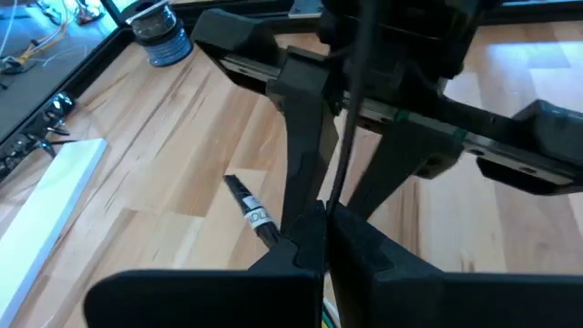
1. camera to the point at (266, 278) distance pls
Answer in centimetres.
3.5
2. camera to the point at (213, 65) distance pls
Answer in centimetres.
39.6
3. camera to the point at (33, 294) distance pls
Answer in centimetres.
23.5
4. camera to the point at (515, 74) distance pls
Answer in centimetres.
28.9
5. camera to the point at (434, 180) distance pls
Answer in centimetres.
23.4
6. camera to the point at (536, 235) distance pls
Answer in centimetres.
19.5
